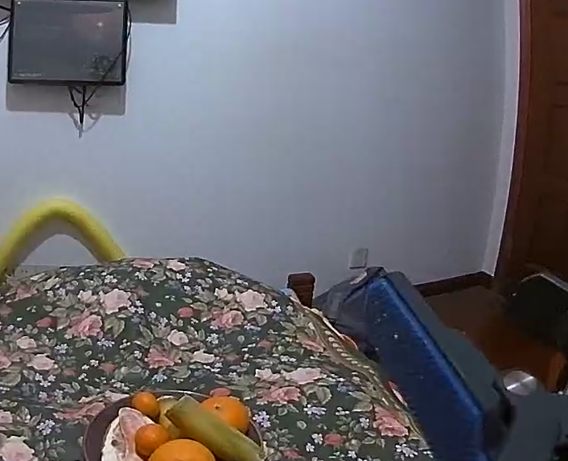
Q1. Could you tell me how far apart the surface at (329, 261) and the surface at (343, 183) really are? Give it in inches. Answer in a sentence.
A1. distance from the surface at (329, 261) to the surface at (343, 183) is roughly 14 inches

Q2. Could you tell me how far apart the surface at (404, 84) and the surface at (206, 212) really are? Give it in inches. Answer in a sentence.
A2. distance from the surface at (404, 84) to the surface at (206, 212) is roughly 40 inches

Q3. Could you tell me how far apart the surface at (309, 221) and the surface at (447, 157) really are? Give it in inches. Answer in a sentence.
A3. distance from the surface at (309, 221) to the surface at (447, 157) is roughly 30 inches

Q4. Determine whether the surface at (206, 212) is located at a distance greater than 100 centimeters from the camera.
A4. Yep.

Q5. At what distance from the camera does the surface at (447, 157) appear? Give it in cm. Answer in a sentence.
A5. Seen from the camera, the surface at (447, 157) lies at a depth of 226 centimeters.

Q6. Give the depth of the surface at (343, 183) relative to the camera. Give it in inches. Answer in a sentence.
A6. From the lens, the surface at (343, 183) is about 81 inches away.

